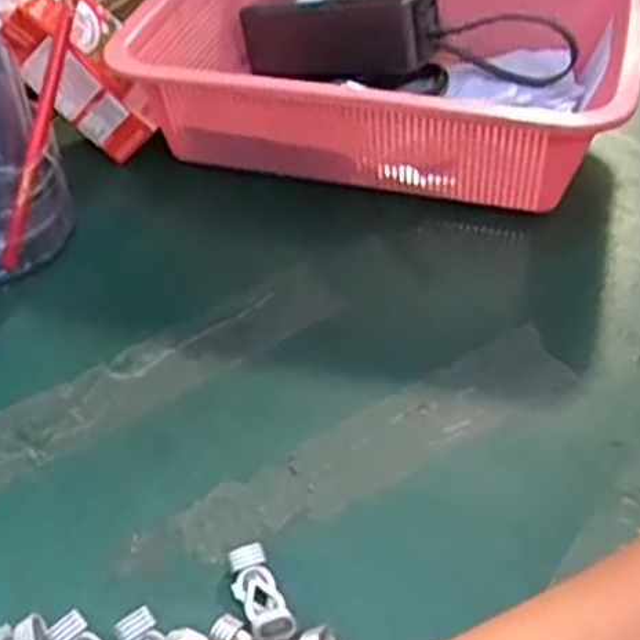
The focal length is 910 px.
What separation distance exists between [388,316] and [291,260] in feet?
0.230

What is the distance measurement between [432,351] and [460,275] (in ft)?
0.211

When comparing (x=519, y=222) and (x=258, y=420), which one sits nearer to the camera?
(x=258, y=420)

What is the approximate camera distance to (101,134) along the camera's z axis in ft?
1.866

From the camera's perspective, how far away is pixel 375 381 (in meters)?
0.442

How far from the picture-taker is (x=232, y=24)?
0.641m

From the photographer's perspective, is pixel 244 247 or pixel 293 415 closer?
pixel 293 415

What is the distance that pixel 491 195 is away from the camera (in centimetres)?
52.1

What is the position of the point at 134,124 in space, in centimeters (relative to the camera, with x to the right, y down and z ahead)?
(-11.4, -12.0, 56.2)

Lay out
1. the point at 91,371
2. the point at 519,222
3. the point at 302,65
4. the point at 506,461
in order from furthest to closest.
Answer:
the point at 302,65 > the point at 519,222 > the point at 91,371 > the point at 506,461

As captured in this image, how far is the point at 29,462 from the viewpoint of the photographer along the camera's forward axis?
406 mm

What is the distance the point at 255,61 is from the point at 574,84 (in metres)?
0.211

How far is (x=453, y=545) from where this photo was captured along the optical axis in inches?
14.61

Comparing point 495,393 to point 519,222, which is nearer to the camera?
point 495,393

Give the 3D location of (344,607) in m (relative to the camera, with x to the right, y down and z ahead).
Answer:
(0.009, 0.110, 0.347)

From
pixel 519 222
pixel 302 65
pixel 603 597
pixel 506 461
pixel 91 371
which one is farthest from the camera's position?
pixel 302 65

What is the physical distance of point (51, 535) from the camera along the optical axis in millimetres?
378

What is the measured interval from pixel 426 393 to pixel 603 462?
8.4cm

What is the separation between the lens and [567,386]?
1.427 feet

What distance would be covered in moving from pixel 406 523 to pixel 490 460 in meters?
0.052

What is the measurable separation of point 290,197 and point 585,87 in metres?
0.197

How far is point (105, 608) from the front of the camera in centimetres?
35.1

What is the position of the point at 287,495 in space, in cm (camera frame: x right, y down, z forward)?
(-1.4, 7.6, 39.2)
